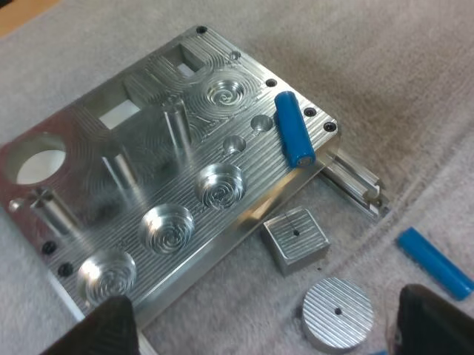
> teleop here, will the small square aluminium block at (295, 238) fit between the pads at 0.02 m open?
Nope.
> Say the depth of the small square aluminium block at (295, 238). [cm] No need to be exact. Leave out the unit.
35
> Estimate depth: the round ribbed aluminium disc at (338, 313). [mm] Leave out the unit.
322
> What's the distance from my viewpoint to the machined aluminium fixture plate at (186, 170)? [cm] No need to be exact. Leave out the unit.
35
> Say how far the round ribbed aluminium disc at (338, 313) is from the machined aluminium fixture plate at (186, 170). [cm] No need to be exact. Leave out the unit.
16
